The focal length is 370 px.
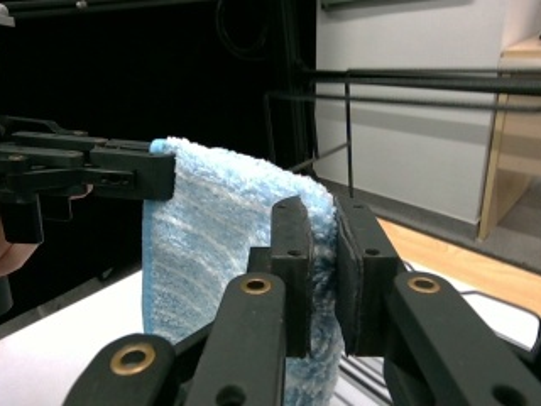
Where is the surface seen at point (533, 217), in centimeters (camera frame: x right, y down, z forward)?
(115.5, 6.3, 155.8)

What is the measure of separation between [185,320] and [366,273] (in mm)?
122

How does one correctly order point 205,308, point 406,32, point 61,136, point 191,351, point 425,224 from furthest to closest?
point 425,224 → point 406,32 → point 61,136 → point 205,308 → point 191,351

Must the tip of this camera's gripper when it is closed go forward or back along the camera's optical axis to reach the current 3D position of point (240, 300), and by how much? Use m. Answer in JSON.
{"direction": "back", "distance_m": 0.046}

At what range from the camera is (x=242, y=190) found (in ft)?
0.48

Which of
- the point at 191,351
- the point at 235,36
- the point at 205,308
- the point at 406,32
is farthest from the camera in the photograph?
the point at 235,36

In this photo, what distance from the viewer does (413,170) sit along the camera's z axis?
5.163ft

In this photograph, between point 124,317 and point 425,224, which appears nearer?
point 124,317

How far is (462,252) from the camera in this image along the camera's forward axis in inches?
20.32

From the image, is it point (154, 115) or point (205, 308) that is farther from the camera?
point (154, 115)

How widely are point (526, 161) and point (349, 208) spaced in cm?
145.9

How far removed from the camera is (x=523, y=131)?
123.0cm

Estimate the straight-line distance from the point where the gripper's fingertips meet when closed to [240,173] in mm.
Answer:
52

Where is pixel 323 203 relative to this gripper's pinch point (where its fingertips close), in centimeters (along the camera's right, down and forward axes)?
(0.4, -0.6, 0.5)

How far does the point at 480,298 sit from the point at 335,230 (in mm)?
393

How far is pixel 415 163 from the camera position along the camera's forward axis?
1.55 metres

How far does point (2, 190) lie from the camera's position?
0.534ft

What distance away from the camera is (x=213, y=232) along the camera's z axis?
166mm

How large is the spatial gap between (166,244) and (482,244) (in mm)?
1568

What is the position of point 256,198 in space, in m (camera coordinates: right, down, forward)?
(-0.005, -0.002, 0.141)

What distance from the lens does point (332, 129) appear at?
1809 mm

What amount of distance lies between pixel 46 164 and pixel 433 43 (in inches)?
56.12

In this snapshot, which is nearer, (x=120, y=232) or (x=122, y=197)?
(x=122, y=197)

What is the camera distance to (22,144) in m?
0.20

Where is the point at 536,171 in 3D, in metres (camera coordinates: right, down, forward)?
(0.935, -0.110, 1.244)

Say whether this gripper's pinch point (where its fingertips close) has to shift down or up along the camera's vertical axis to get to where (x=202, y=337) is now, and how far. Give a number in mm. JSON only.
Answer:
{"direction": "down", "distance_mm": 18}
